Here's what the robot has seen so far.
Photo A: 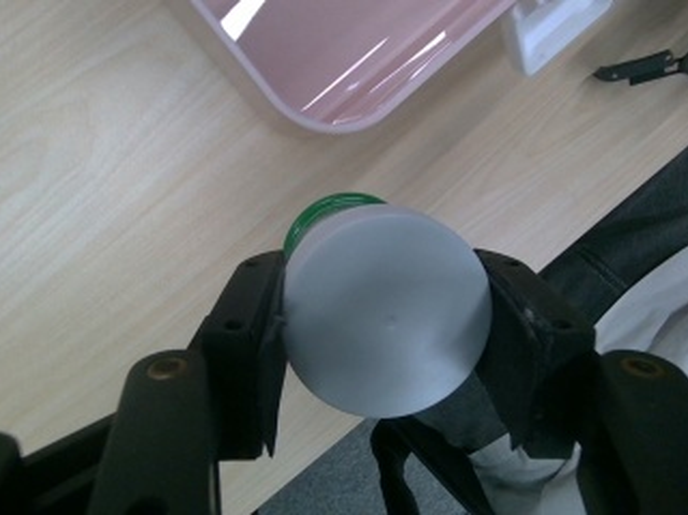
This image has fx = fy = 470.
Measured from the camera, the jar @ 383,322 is 3.5 inches away.
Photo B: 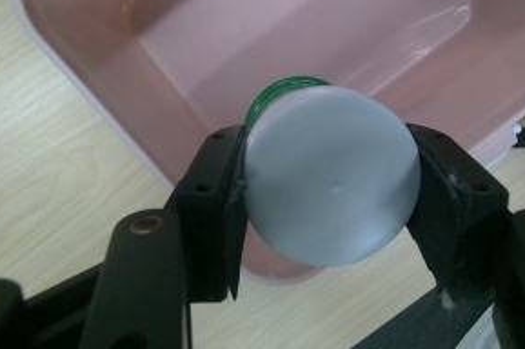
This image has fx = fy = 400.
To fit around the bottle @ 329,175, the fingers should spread 1.6 inches.
